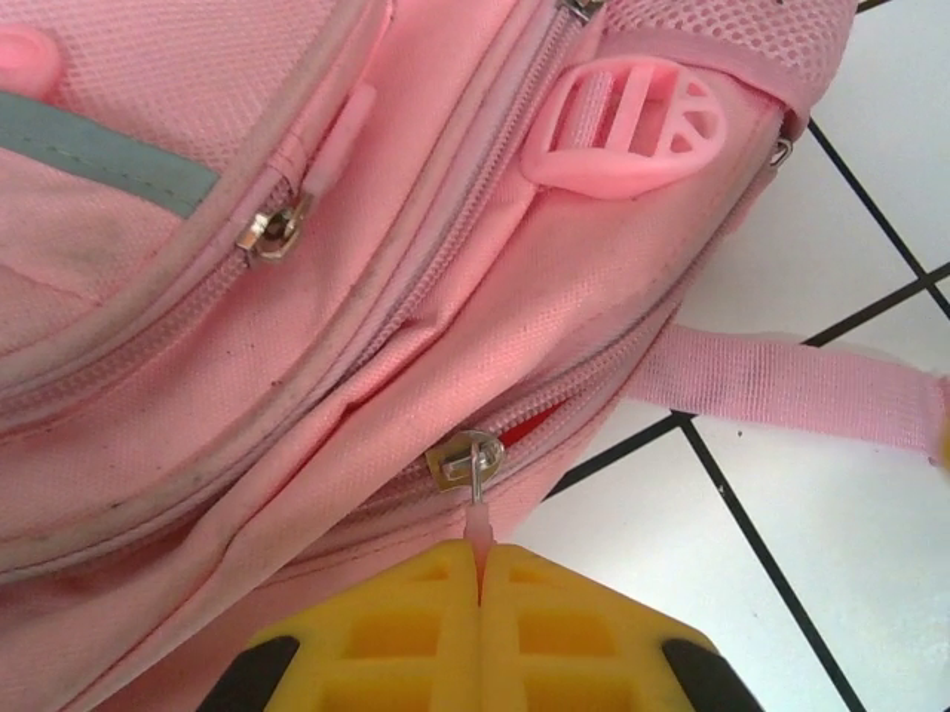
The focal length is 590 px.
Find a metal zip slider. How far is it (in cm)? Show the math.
Position in the image: (450, 460)
Endpoints: (426, 458), (500, 464)
Apparent size = √((500 - 426)² + (464 - 458)²) = 74 px
Actual size ≈ 1.4 cm
Distance = focal length · actual size / apparent size = 590 · 1.4 / 74 = 11.2 cm
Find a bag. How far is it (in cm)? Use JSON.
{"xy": [328, 244], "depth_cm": 10.8}
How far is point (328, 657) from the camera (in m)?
0.06
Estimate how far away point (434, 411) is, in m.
0.10
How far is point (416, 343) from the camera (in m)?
0.11
